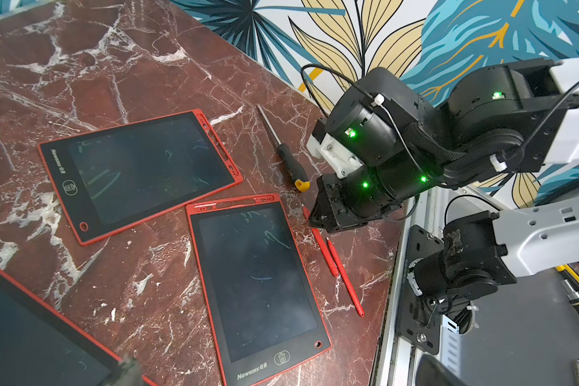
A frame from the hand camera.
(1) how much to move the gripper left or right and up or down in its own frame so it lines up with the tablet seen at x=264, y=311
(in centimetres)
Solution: 1.8 cm left, then 18.0 cm down
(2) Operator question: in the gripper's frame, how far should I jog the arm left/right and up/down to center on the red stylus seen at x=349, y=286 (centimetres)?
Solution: 10.6 cm right, then 19.3 cm down
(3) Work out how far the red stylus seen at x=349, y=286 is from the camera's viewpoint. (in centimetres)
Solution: 41.3 cm
